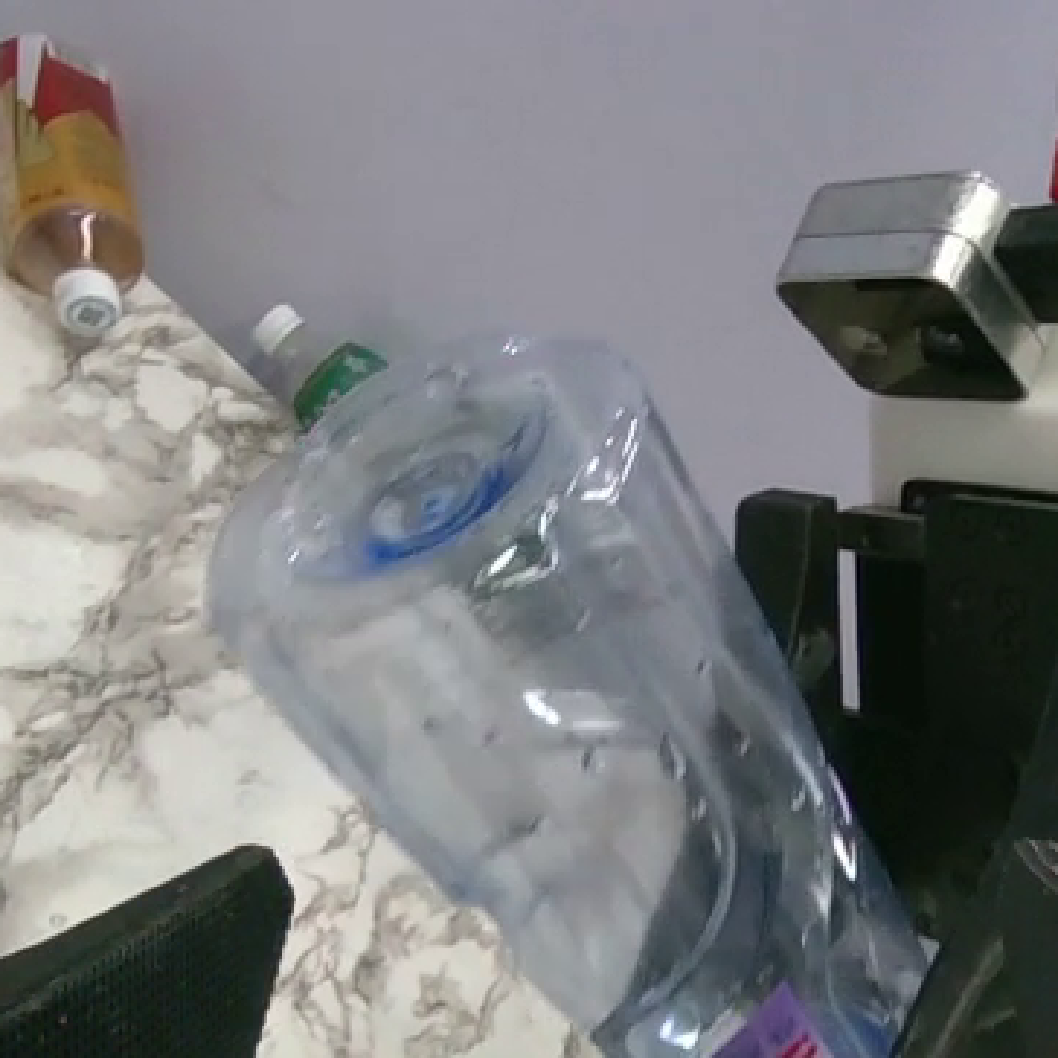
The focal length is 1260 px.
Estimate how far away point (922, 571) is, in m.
0.271
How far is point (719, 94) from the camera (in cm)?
67.8
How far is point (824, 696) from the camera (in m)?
0.265
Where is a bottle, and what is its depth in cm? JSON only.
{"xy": [486, 617], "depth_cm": 13.2}
